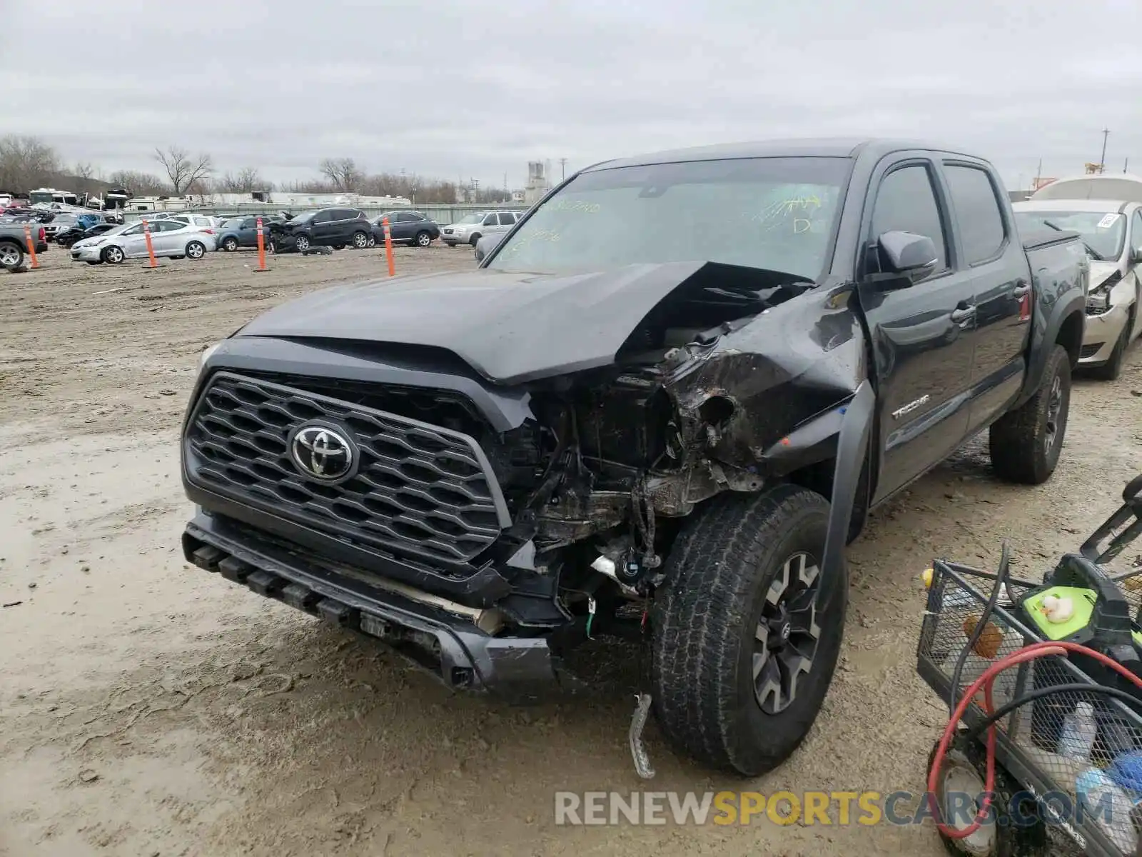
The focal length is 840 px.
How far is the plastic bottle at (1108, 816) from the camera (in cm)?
179.2
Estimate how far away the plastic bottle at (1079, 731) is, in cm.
192.3
